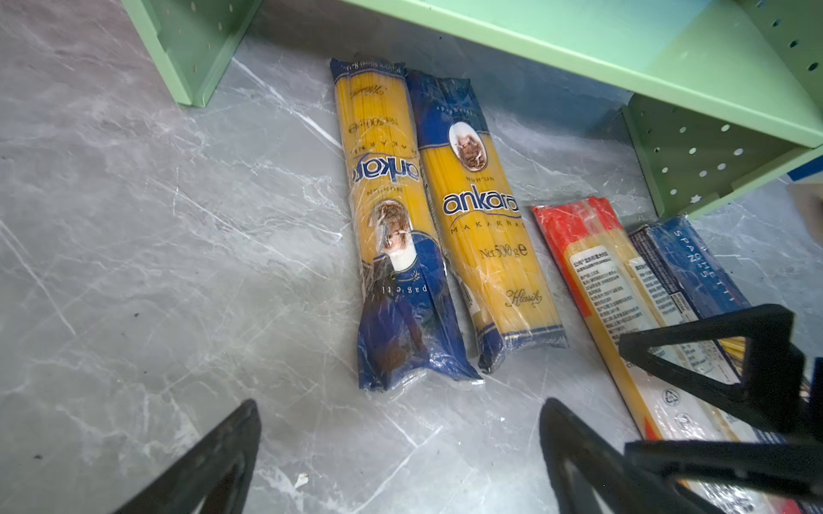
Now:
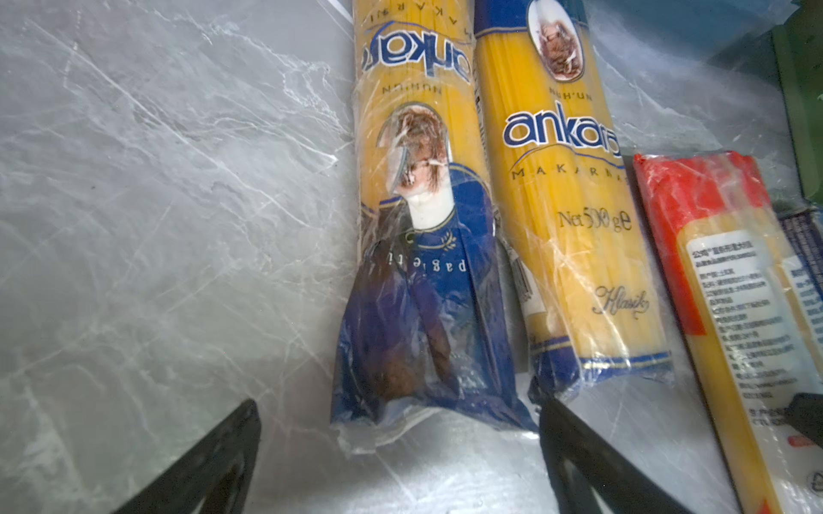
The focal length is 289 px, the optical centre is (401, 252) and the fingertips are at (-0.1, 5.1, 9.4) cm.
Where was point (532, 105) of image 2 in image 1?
[457, 188]
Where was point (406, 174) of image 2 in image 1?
[386, 240]
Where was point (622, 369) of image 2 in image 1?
[527, 337]
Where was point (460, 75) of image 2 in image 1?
[412, 177]
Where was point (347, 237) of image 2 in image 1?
[354, 283]
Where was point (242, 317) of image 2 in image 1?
[295, 340]
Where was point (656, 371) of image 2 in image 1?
[551, 337]
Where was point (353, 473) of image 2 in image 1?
[375, 432]
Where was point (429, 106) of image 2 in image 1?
[396, 199]
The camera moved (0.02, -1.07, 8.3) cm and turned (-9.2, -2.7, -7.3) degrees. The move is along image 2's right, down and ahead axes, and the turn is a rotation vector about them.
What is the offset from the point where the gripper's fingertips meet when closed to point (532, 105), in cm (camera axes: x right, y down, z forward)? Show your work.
Same point in image 1: (457, 188)
Lens distortion: small
With the camera's turn undone = (457, 188) rotated by (9.2, 2.7, 7.3) degrees = (486, 145)
Shift in x = 486 - 532 = -46 px
Pixels from centre = 486 - 401 = 85 px
Depth = (focal length * move right - pixels from centre * move ahead) / shift = (289 * 0.02 - 85 * 8.3) / (-46) = (5.78 - 705.5) / (-46) = -699.72 / (-46) = 15.2 cm
Right of the camera ~ 6.9 cm
Down from the camera ~ -7.2 cm
Offset = (right, down, depth) - fingertips = (6.9, -7.2, 15.2) - (-0.1, 5.1, 9.4) = (7.0, -12.3, 5.8) cm
Between the fingers? no
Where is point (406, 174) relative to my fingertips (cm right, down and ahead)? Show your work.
Same point in image 1: (386, 240)
Lens distortion: small, but non-square pixels can throw off triangulation
Depth ~ 12.0 cm
Right of the camera ~ 0.2 cm
Down from the camera ~ -3.0 cm
Offset = (right, down, depth) - fingertips = (0.2, -3.0, 12.0) - (-0.1, 5.1, 9.4) = (0.3, -8.1, 2.6) cm
Between the fingers? no
